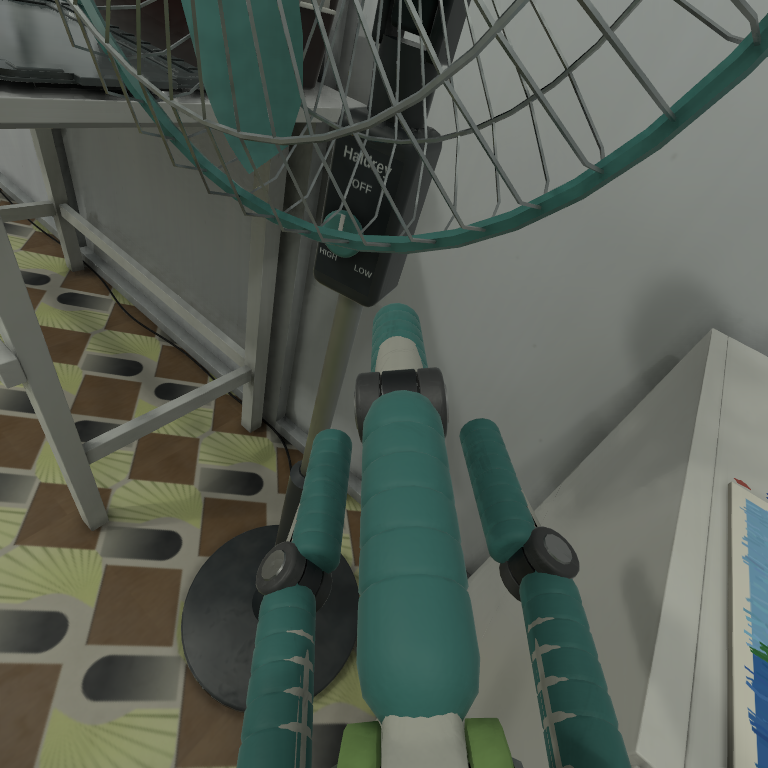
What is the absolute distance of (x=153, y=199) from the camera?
3.761ft

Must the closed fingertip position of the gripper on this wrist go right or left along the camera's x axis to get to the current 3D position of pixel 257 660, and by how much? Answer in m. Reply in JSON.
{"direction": "left", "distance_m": 0.034}

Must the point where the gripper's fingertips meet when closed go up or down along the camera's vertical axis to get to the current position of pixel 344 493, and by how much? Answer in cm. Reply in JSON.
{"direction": "down", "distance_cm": 2.0}

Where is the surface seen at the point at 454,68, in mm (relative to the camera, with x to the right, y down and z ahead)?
(18, -82, 109)

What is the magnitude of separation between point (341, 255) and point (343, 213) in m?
0.029

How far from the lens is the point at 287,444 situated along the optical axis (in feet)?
3.911

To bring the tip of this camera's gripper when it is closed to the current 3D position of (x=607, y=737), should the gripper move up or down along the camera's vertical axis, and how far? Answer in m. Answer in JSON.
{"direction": "down", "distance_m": 0.049}

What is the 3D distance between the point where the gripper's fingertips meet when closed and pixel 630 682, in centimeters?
17.0

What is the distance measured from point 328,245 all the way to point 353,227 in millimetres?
26

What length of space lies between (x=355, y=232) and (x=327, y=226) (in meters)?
0.022

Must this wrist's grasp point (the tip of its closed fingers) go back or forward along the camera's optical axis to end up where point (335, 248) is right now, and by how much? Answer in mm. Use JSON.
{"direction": "forward", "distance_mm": 167}

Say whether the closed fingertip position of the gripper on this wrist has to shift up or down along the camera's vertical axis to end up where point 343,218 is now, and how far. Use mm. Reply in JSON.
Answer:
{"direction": "up", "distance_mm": 124}

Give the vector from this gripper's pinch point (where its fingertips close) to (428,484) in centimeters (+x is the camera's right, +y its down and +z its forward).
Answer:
(0.0, 0.1, -7.4)

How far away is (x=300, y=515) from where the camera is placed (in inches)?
4.72

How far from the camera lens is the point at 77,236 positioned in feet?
4.919

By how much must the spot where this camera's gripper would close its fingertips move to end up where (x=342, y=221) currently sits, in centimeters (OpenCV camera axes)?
(-3.4, -12.3, 15.3)

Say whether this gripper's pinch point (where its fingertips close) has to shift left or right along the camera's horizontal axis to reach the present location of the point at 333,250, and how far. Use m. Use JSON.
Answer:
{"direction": "left", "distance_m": 0.042}

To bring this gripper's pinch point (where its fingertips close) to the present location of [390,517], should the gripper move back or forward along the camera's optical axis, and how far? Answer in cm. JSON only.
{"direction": "back", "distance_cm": 7.8}

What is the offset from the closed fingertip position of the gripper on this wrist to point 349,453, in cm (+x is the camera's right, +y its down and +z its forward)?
(-1.8, 1.1, 1.1)

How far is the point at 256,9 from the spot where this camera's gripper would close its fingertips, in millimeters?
173
